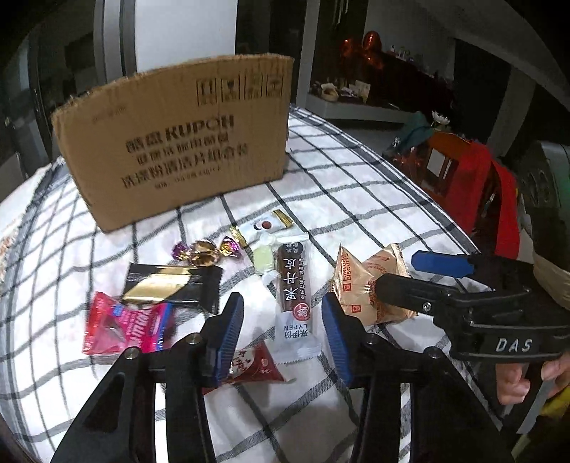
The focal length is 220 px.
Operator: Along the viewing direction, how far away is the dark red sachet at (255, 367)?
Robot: 11.8 centimeters.
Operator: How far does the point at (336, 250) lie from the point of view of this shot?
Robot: 20.4 centimeters.
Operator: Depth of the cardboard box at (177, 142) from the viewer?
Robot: 16.7 centimeters.
